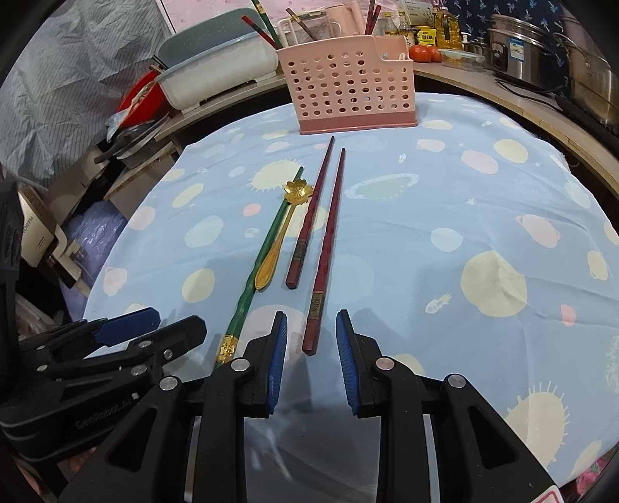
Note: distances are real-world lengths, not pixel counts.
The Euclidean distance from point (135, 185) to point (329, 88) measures 29.8 in.
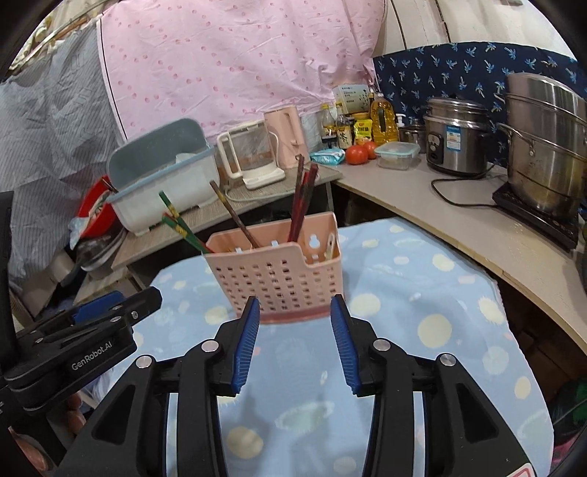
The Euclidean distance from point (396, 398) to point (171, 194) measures 29.4 in.
